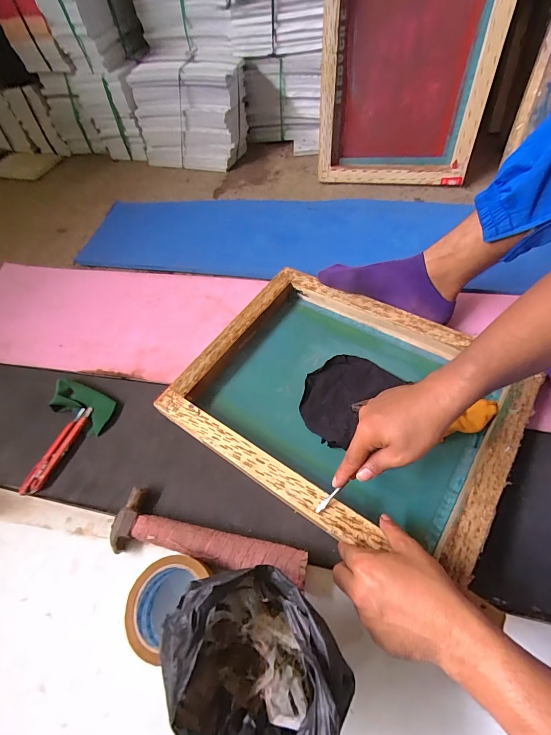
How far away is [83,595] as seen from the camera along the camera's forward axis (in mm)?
424

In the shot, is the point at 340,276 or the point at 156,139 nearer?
the point at 340,276

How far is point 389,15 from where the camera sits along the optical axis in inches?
23.19

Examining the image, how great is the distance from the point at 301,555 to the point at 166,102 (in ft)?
3.638

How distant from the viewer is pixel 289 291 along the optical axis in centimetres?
66.0

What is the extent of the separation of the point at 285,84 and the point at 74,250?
0.738 m

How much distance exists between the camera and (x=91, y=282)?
2.450 ft

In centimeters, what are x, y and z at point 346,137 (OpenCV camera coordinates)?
(18.8, -60.7, 88.4)

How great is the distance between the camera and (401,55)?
2.284 feet

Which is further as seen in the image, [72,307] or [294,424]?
[72,307]

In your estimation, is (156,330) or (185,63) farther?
(185,63)

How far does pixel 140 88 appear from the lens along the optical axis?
0.883 m

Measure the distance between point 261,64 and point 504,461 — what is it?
110.9 cm

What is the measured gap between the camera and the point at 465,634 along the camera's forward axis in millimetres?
274

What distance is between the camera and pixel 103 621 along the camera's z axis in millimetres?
406

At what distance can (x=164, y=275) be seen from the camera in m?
0.736

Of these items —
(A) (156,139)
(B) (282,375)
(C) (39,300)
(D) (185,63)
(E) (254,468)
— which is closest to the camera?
(E) (254,468)

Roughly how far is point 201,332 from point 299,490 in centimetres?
36.1

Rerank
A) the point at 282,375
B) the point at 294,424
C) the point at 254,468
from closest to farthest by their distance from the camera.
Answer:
the point at 254,468 < the point at 294,424 < the point at 282,375

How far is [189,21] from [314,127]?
423mm

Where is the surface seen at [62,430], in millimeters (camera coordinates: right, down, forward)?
(-346, 102, 544)

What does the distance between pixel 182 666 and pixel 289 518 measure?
20.2 cm

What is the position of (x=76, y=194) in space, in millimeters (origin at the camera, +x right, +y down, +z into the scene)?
(-606, -525, 1017)
